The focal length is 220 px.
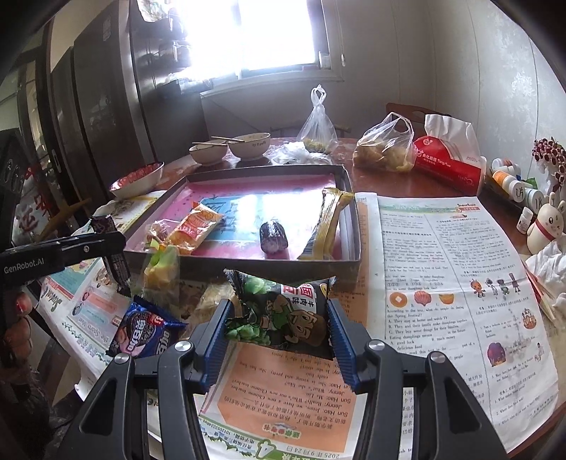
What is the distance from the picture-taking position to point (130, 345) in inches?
5.49

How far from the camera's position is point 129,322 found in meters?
0.157

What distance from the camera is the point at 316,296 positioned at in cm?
11.2

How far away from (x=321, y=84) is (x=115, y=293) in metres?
1.377

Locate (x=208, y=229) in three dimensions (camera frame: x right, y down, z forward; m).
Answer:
(-0.087, -0.022, 0.255)

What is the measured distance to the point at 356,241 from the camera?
0.655ft

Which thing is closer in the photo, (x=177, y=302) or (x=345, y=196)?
(x=177, y=302)

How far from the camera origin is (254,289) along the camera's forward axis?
0.348 ft

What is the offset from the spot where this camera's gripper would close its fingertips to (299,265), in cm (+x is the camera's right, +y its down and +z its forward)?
(1.4, -2.2, 4.9)

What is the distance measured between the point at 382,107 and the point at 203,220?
1324 millimetres

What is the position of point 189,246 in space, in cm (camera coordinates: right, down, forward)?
(-10.0, -0.1, 22.5)

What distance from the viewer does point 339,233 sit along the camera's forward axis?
24.2 cm

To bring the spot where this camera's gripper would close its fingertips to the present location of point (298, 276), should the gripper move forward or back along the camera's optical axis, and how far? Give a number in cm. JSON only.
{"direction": "forward", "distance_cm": 5.7}

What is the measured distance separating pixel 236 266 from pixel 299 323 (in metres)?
0.105

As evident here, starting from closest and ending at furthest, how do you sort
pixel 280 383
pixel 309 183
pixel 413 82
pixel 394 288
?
pixel 280 383 < pixel 394 288 < pixel 309 183 < pixel 413 82

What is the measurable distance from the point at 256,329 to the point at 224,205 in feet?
0.858

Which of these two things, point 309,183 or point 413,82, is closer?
point 309,183

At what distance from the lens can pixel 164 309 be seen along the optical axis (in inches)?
7.20

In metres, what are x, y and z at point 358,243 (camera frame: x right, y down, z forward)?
(0.070, -0.004, 0.187)

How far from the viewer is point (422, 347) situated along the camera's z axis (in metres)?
0.138

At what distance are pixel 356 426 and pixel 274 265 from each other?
5.70 inches

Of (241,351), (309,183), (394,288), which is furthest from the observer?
(309,183)

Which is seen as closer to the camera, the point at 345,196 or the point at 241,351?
the point at 241,351

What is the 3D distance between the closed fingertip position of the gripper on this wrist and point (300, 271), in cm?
5.8

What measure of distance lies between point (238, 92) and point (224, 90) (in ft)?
0.346

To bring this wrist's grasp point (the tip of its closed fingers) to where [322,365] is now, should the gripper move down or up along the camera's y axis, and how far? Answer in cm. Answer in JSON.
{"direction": "down", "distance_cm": 5.3}

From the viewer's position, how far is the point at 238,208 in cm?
31.2
